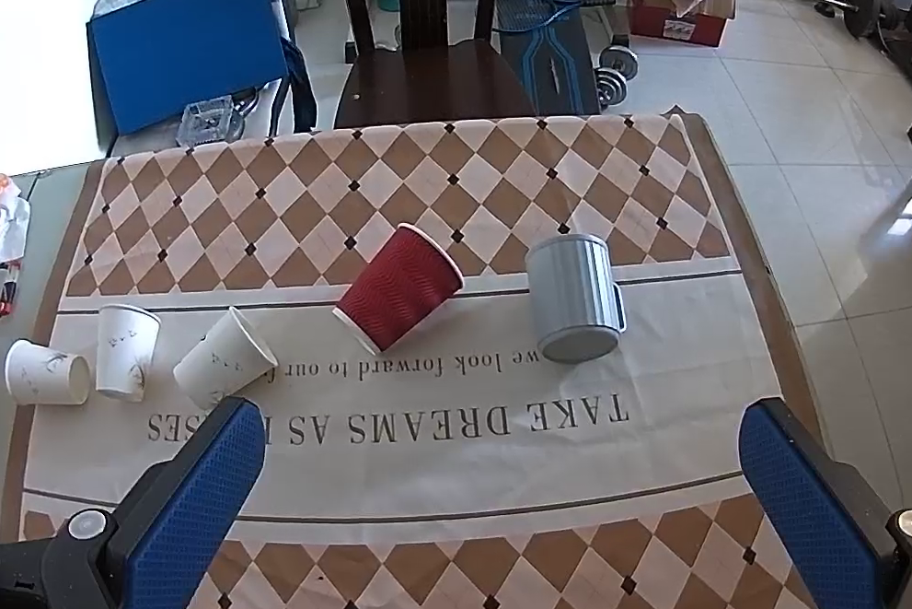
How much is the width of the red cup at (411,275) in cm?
Maybe 7.6 centimeters.
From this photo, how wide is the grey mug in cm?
Around 8.5 centimeters, I'd say.
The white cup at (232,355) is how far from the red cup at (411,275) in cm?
roughly 18.9 centimeters
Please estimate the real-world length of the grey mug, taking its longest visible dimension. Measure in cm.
Looks like 12.3 centimeters.
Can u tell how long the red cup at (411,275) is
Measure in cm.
I'd say 11.3 centimeters.
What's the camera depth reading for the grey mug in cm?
Roughly 52.7 centimeters.
